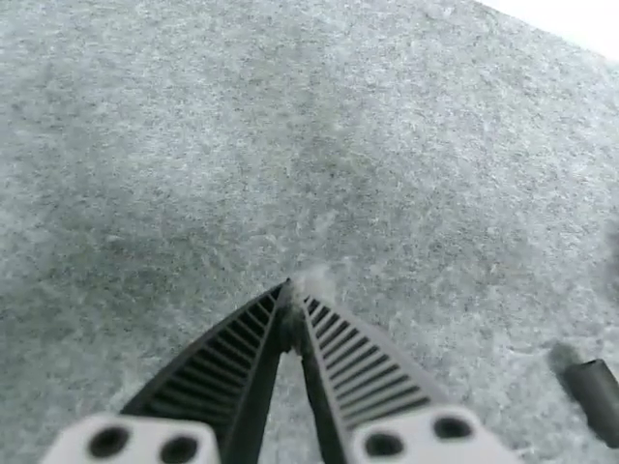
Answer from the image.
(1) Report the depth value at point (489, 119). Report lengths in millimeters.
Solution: 266
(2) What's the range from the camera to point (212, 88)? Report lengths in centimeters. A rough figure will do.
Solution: 24
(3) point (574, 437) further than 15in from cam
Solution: No.
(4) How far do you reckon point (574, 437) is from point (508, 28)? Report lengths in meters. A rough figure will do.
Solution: 0.26
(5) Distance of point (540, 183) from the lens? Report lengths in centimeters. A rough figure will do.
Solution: 25
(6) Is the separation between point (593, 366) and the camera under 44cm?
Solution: Yes.
